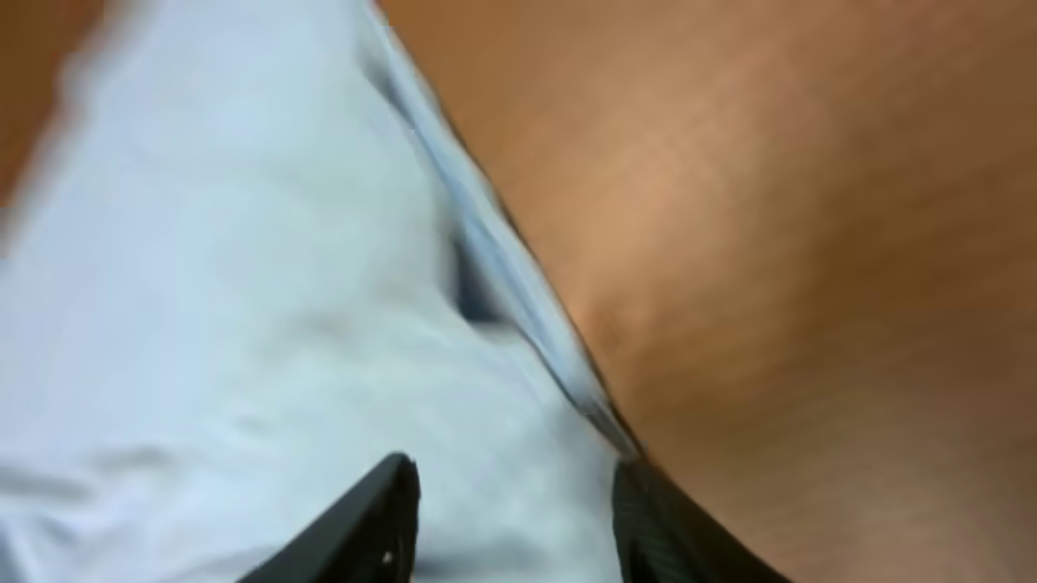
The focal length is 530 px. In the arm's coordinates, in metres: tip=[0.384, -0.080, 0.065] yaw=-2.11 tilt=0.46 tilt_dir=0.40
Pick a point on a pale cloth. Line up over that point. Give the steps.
Pale cloth: at (211, 292)
Where the gripper would land: (602, 367)
Offset right in the image ≈ -0.171 m
Offset up in the image ≈ 0.012 m
Image right, in the arm's axes = (cos(yaw), sin(yaw)) = (cos(-2.11), sin(-2.11)) = (-0.513, -0.858)
Image up, in the arm's axes = (-sin(yaw), cos(yaw)) = (0.858, -0.513)
Move = offset right * image right + offset up * image up = -0.171 * (-0.513, -0.858) + 0.012 * (0.858, -0.513) = (0.098, 0.141) m
Target = tip + move = (0.384, -0.080) + (0.098, 0.141) = (0.482, 0.061) m
Distance to move = sqrt(0.098^2 + 0.141^2) = 0.172 m
Lined up before moving (within 0.02 m)? 0.172 >= 0.02, so no
